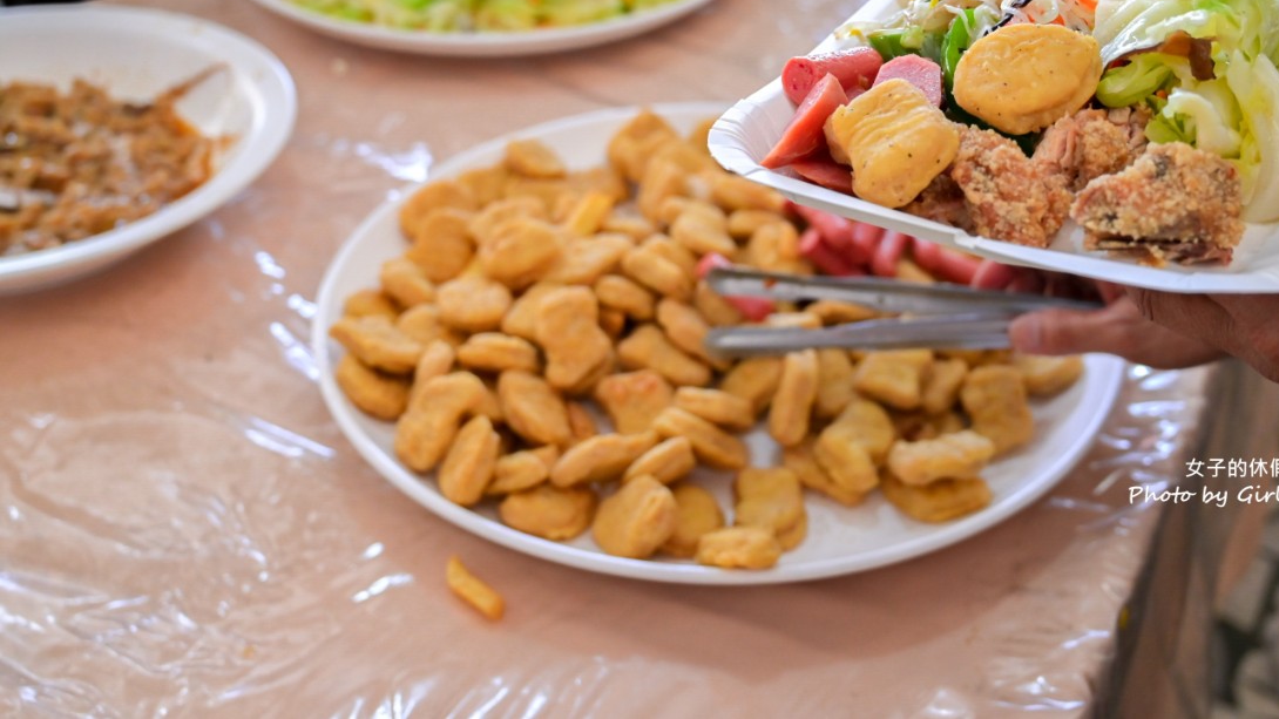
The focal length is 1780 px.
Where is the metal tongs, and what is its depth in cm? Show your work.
Position in the image: (878, 294)
Opposite edges: (710, 331), (1097, 306)
Apparent size = sqrt((1097 - 710)**2 + (331 - 306)**2) = 388 px
Physical size ~ 15.2 cm
Depth = focal length * physical size / apparent size = 1780 * 15.2 / 388 = 69.7 cm
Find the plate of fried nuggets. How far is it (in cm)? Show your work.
Position in the image: (628, 392)
Opposite edges: (327, 278), (1054, 482)
Apparent size = sqrt((1054 - 327)**2 + (482 - 278)**2) = 755 px
Physical size ~ 29.5 cm
Depth = focal length * physical size / apparent size = 1780 * 29.5 / 755 = 69.5 cm
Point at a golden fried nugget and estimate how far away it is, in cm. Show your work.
Position in the image: (1027, 76)
Opposite edges: (953, 90), (1101, 61)
Apparent size = sqrt((1101 - 953)**2 + (90 - 61)**2) = 151 px
Physical size ~ 4.8 cm
Depth = focal length * physical size / apparent size = 1780 * 4.8 / 151 = 56.6 cm
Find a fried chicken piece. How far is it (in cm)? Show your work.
Position in the image: (1165, 208)
Opposite edges: (1071, 212), (1240, 203)
Apparent size = sqrt((1240 - 1071)**2 + (212 - 203)**2) = 169 px
Physical size ~ 5.2 cm
Depth = focal length * physical size / apparent size = 1780 * 5.2 / 169 = 54.8 cm
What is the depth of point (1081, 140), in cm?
57.2
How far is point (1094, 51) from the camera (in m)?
0.57
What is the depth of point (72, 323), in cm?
76.4
